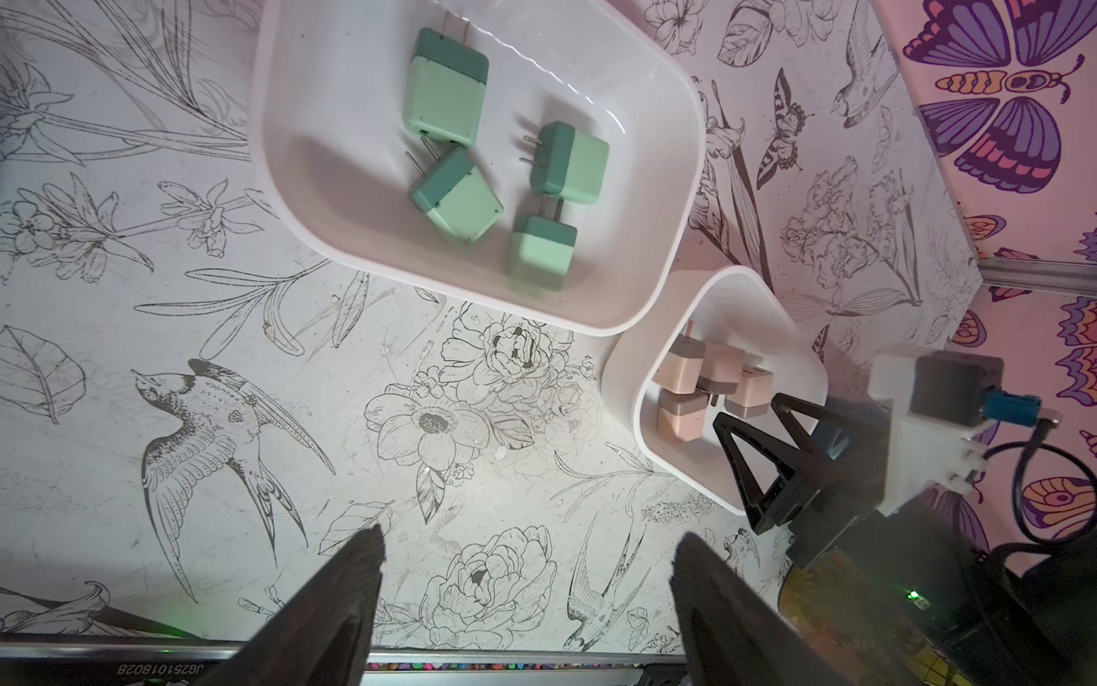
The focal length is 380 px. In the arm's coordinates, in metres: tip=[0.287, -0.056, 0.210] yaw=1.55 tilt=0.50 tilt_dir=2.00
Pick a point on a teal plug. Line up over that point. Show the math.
Teal plug: pixel (451, 194)
Where the gripper would land: (404, 343)
Error right in the image ~ 0.030 m
Error up in the image ~ 0.092 m
Image right, in the arm's axes = (cos(yaw), sin(yaw)) = (cos(1.55), sin(1.55)) = (0.021, 1.000)
Image up, in the arm's axes = (-sin(yaw), cos(yaw)) = (-1.000, 0.021)
Move = error right * image right + error up * image up = 0.030 * (0.021, 1.000) + 0.092 * (-1.000, 0.021) = (-0.091, 0.032) m
New position = tip + move = (0.287, -0.056) + (-0.091, 0.032) = (0.196, -0.024) m
Length of the move = sqrt((-0.091)**2 + 0.032**2) = 0.096 m
Lined up to begin with (within 0.02 m)? 0.096 >= 0.02, so no
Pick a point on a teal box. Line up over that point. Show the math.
Teal box: pixel (447, 79)
Where the gripper would land: (404, 343)
Error right in the image ~ 0.031 m
Error up in the image ~ 0.149 m
Image right, in the arm's axes = (cos(yaw), sin(yaw)) = (cos(1.55), sin(1.55)) = (0.021, 1.000)
Image up, in the arm's axes = (-sin(yaw), cos(yaw)) = (-1.000, 0.021)
Move = error right * image right + error up * image up = 0.031 * (0.021, 1.000) + 0.149 * (-1.000, 0.021) = (-0.148, 0.034) m
New position = tip + move = (0.287, -0.056) + (-0.148, 0.034) = (0.139, -0.022) m
Length of the move = sqrt((-0.148)**2 + 0.034**2) = 0.152 m
Lined up to begin with (within 0.02 m)? 0.152 >= 0.02, so no
